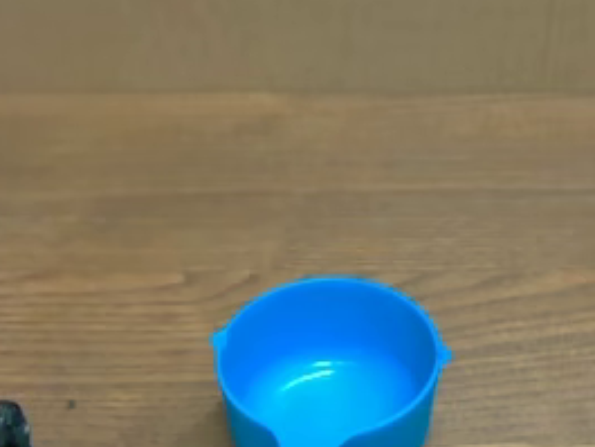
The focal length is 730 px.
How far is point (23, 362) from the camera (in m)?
0.34
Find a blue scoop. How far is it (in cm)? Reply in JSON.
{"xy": [331, 351], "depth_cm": 32.7}
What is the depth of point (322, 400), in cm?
31.4
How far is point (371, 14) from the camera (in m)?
0.59
